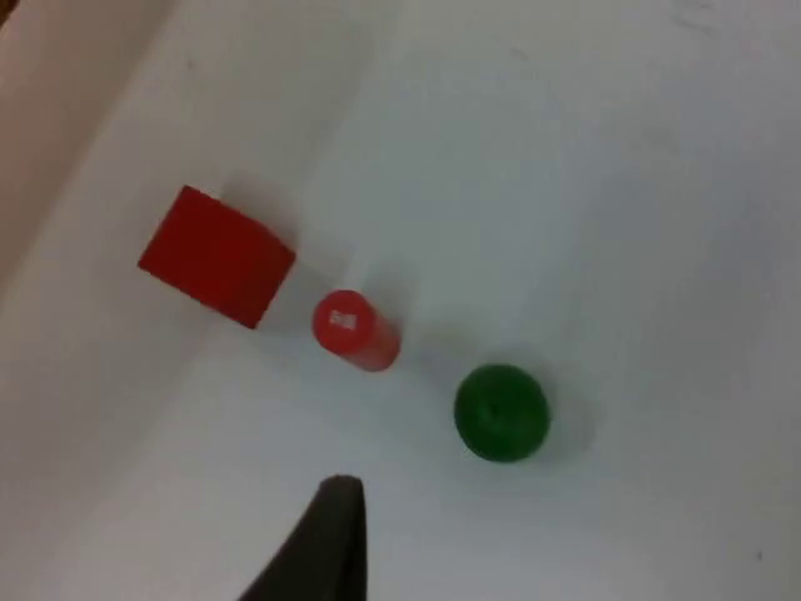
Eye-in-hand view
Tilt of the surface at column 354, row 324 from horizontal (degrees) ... 10
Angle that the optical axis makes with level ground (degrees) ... 72
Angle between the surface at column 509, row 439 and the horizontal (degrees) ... 31
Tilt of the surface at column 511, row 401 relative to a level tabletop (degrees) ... 17
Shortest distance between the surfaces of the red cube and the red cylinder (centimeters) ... 5.0
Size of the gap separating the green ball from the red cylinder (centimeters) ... 3.9
